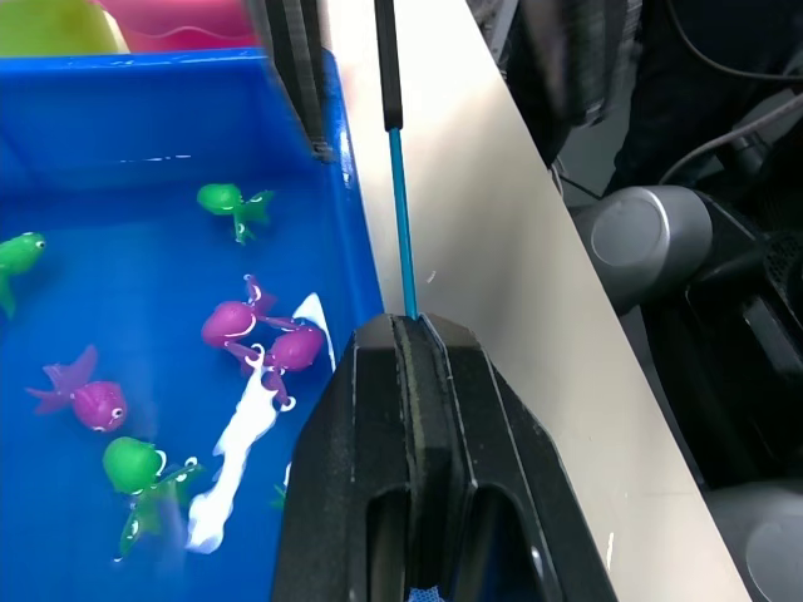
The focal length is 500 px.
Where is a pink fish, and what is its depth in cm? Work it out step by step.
Pixel: (98, 401)
Edges: (49, 412), (112, 382)
Size in the image = √((112 - 49)² + (412 - 382)²) = 70 px
True size ≈ 2.7 cm
Distance = focal length · true size / size in the image = 500 · 2.7 / 70 = 19.3 cm
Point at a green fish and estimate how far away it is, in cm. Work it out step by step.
Pixel: (221, 200)
Edges: (205, 208), (268, 219)
Size in the image = √((268 - 205)² + (219 - 208)²) = 64 px
True size ≈ 2.9 cm
Distance = focal length · true size / size in the image = 500 · 2.9 / 64 = 22.7 cm
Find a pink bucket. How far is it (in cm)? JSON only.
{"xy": [154, 25], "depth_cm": 24.7}
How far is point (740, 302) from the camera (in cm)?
35.5
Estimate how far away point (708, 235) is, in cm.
37.6
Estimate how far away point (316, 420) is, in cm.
6.6
